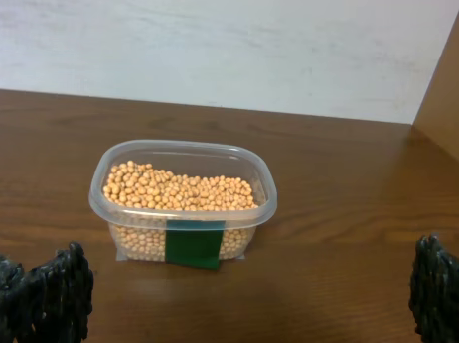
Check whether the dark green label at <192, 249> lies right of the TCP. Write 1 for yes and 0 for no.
0

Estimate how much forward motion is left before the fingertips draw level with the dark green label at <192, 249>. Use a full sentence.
The axial distance from the jaws to the dark green label at <192, 249> is 150mm.

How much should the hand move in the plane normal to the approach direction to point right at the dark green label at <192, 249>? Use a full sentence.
To line the gripper up with the dark green label at <192, 249> in its own frame, it should move 47mm left and 113mm down.

